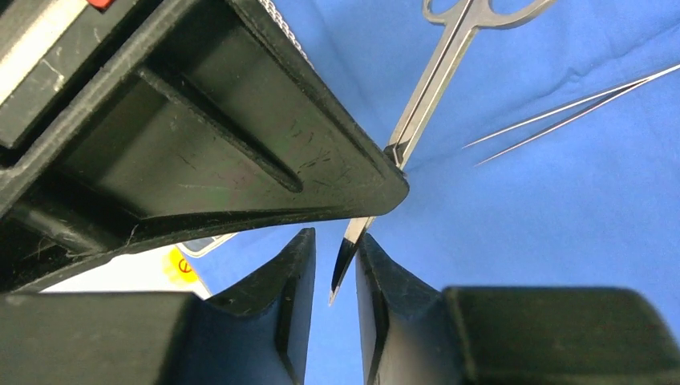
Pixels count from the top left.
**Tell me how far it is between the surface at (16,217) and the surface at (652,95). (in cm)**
30.1 cm

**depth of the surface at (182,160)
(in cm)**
8.1 cm

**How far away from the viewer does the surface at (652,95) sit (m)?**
0.211 m

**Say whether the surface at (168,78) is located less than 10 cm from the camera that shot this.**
yes

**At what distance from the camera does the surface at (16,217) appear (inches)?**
2.7 in

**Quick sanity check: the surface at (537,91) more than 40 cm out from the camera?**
no

